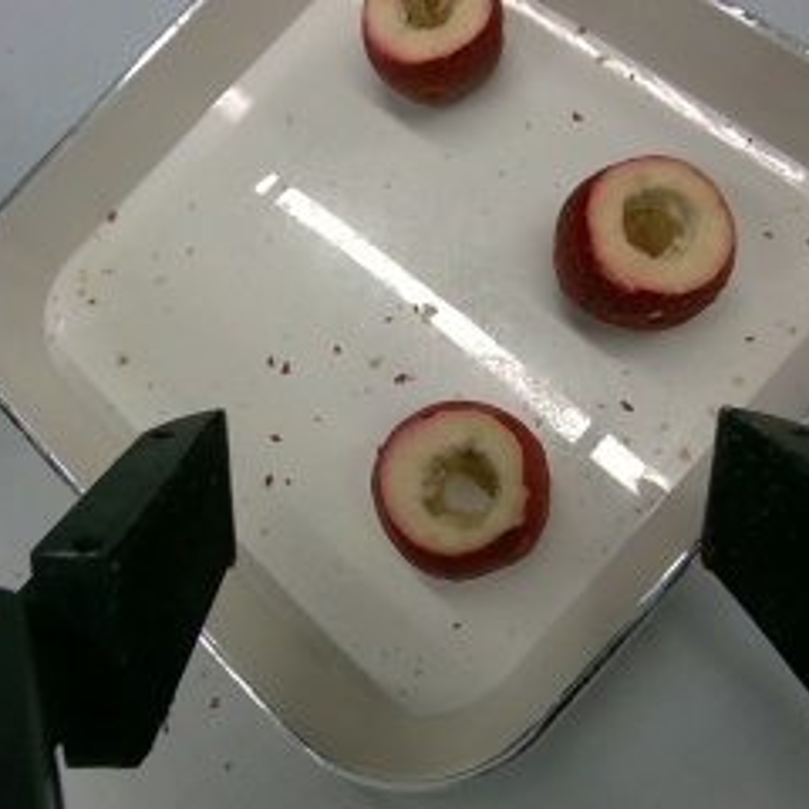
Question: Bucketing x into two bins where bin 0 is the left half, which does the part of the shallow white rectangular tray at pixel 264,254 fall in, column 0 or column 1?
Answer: column 0

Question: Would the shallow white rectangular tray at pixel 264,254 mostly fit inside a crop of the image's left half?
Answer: yes

